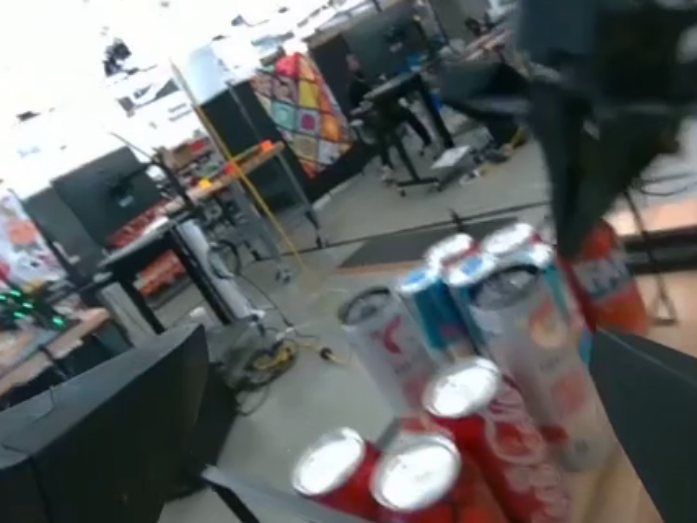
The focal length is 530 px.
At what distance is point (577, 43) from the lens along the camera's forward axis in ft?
0.696

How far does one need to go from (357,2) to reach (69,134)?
116.53 inches

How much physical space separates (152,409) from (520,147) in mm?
4570

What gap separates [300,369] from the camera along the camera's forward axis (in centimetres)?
288.5

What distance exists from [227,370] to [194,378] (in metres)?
3.296

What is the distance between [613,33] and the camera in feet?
0.683

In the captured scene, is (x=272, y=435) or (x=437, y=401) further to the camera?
(x=272, y=435)

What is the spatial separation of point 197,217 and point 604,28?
135.37 inches

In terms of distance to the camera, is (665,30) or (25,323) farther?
(25,323)

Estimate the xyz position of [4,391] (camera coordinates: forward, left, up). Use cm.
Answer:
(236.4, 154.7, -58.5)

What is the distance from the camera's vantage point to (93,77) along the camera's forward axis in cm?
458.9

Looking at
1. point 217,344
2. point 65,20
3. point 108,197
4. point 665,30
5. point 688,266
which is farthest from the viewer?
point 65,20

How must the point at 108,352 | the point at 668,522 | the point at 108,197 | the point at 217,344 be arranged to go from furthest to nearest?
1. the point at 217,344
2. the point at 108,197
3. the point at 108,352
4. the point at 668,522

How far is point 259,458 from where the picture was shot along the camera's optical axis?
2.330m

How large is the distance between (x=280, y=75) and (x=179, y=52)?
96.3 cm

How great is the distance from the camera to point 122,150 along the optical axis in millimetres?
3256

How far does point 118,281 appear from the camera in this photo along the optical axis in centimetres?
318.7

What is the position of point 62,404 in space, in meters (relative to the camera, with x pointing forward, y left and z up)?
(0.070, 0.038, -0.019)

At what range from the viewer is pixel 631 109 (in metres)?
0.250

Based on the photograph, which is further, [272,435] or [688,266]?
[272,435]

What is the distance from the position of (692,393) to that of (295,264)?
14.863 ft

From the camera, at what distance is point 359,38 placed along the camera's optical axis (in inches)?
163.54

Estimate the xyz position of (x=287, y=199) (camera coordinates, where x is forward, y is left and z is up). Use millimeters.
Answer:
(4838, 559, 568)
